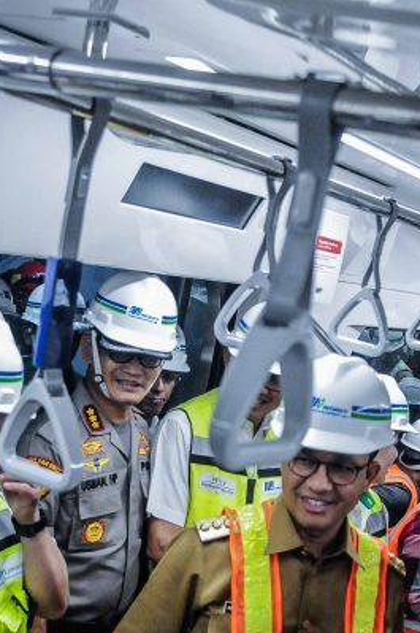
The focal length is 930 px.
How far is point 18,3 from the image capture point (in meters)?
2.44

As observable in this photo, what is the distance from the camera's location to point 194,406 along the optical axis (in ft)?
11.8

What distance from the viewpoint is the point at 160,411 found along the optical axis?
462 centimetres

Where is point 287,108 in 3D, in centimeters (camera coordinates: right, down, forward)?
(10, -26, 121)

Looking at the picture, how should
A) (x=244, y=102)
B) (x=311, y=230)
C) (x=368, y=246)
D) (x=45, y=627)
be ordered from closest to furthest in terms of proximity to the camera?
(x=311, y=230) < (x=244, y=102) < (x=45, y=627) < (x=368, y=246)

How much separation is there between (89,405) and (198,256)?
107 cm

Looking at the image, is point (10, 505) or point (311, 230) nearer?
point (311, 230)

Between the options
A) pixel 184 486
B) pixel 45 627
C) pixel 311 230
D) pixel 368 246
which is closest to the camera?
pixel 311 230

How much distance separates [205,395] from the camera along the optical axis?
12.2 feet

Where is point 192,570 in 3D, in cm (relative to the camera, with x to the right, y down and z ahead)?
(-5, 64, 229)

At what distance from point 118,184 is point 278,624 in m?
1.97

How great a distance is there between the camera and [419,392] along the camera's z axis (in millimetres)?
5889

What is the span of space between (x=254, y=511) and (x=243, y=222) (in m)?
2.25

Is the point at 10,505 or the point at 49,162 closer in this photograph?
the point at 10,505

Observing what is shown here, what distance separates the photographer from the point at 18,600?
244 cm

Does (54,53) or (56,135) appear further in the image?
(56,135)

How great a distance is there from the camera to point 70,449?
1253mm

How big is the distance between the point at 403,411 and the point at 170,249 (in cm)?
130

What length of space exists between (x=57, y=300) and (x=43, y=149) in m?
1.99

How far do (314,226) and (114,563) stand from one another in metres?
2.49

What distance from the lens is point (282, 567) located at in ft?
7.56

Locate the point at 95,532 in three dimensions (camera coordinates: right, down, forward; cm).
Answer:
(-40, 75, 321)

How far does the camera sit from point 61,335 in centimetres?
131
